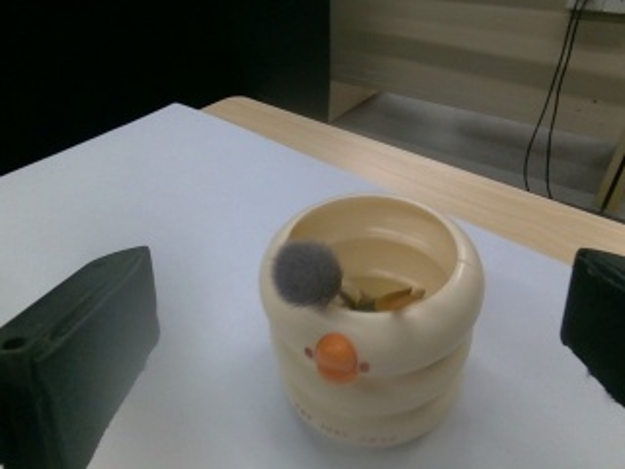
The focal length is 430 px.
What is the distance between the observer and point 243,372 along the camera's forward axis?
25.9 cm

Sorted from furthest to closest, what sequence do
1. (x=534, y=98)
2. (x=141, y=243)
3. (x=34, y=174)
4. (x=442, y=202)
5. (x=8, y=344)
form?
1. (x=534, y=98)
2. (x=34, y=174)
3. (x=442, y=202)
4. (x=141, y=243)
5. (x=8, y=344)

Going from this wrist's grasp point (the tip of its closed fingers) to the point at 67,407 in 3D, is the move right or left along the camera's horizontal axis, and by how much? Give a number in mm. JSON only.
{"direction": "left", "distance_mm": 47}

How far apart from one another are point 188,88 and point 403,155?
643 millimetres

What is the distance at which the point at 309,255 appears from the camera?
148mm

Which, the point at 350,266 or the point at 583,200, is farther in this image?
the point at 583,200

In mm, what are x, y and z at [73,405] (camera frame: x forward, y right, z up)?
(64, -36, -26)

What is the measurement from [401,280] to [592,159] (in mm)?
1583

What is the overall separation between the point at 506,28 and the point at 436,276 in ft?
4.151

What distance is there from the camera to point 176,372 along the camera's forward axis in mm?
264

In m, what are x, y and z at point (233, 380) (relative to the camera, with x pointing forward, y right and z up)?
(0.255, -0.047, -0.087)

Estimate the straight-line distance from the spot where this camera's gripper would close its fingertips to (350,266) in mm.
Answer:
135

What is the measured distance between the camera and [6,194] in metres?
0.446

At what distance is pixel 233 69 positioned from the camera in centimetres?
102.4

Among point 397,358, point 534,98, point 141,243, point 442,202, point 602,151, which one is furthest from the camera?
point 602,151

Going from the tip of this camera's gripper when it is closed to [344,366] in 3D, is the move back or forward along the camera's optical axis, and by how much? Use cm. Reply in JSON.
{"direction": "forward", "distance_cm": 4.9}

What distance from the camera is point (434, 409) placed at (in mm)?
205

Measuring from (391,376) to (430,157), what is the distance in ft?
5.037

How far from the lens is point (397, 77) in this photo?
1515 mm

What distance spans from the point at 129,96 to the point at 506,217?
756 mm

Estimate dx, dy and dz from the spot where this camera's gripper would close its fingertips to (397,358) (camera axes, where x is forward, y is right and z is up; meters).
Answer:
(0.048, 0.021, -0.041)

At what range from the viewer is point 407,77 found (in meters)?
1.493

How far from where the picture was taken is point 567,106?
47.99 inches

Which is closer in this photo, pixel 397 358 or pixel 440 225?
pixel 397 358

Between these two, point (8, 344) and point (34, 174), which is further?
point (34, 174)

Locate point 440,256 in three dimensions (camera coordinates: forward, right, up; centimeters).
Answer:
(21.0, 6.4, -1.1)

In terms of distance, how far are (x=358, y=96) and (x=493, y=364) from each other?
1861 millimetres
